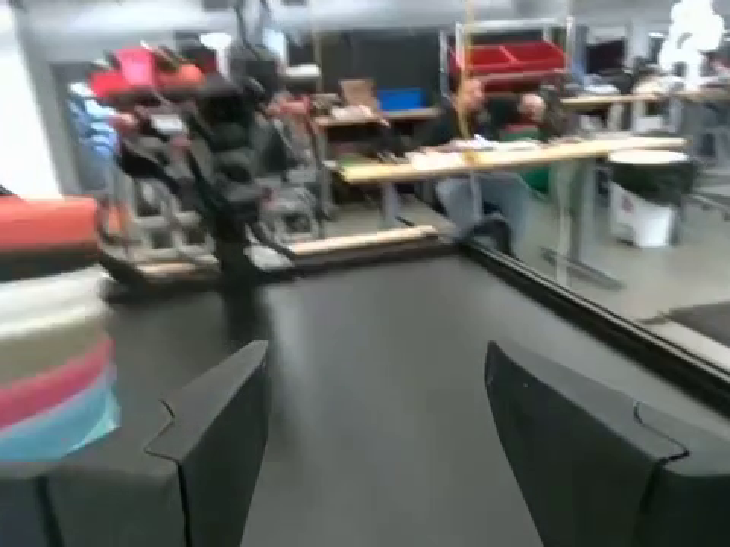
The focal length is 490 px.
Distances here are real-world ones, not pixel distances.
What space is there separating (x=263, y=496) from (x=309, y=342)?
0.732ft

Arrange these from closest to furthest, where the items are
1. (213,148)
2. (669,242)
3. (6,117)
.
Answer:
(213,148) → (669,242) → (6,117)

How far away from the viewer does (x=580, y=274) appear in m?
3.144

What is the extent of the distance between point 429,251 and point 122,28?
15.211 feet

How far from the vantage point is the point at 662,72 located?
3786 millimetres

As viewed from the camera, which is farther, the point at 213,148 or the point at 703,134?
the point at 703,134

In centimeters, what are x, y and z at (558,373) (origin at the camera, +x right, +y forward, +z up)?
(3.4, 8.8, -1.7)

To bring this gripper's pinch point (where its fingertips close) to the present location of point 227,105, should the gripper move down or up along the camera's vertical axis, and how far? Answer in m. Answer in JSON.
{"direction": "up", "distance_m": 0.210}

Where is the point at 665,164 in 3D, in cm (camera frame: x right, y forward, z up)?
(191.9, 326.7, 69.8)

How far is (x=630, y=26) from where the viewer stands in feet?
14.951

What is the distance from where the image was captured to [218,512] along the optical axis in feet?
0.231

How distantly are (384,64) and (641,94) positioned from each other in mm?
2187

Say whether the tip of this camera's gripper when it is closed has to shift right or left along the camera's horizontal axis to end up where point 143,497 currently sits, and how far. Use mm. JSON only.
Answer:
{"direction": "left", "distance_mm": 25}

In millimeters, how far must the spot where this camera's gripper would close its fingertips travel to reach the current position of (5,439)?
179

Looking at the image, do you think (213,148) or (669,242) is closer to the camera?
(213,148)

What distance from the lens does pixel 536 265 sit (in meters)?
3.323

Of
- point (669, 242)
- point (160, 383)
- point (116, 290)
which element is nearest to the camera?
point (160, 383)

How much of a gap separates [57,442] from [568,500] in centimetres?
21.6

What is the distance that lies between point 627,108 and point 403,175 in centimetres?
256.7

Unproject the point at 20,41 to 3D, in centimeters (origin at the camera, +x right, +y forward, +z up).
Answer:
(-302.6, 406.5, 203.9)

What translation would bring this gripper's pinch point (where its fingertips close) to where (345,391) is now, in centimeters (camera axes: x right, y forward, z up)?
(-2.1, 33.1, -8.7)

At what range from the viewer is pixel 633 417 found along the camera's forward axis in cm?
7.2

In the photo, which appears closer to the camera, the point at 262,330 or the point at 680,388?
the point at 680,388

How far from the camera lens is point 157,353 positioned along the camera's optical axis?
0.531m

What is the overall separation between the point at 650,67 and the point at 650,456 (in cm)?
464.8

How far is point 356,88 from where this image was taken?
4.390 meters

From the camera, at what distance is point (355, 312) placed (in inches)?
24.02
